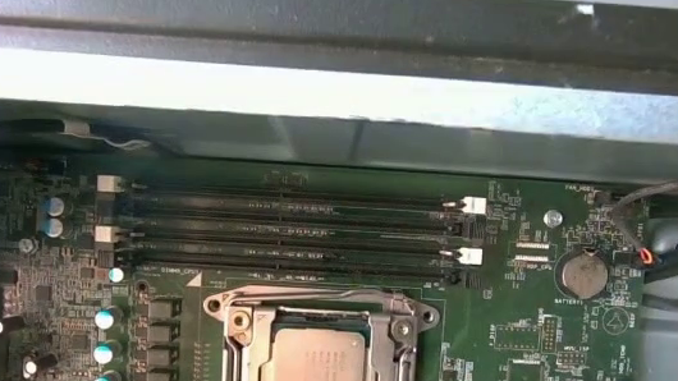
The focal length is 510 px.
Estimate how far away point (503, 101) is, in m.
0.074
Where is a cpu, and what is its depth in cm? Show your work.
Pixel: (319, 373)
Edge pixels: (260, 377), (363, 380)
Size in pixels = sqrt((363 - 260)**2 + (380 - 377)**2) = 103 px
Physical size ~ 4.5 cm
Depth = focal length * physical size / size in pixels = 510 * 4.5 / 103 = 22.3 cm
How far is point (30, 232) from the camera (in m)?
0.222
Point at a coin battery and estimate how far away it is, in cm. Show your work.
Pixel: (581, 271)
Edge pixels: (554, 274), (608, 274)
Size in pixels = 608 - 554 = 54 px
Physical size ~ 2.3 cm
Depth = focal length * physical size / size in pixels = 510 * 2.3 / 54 = 21.7 cm
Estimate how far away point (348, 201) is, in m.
0.223
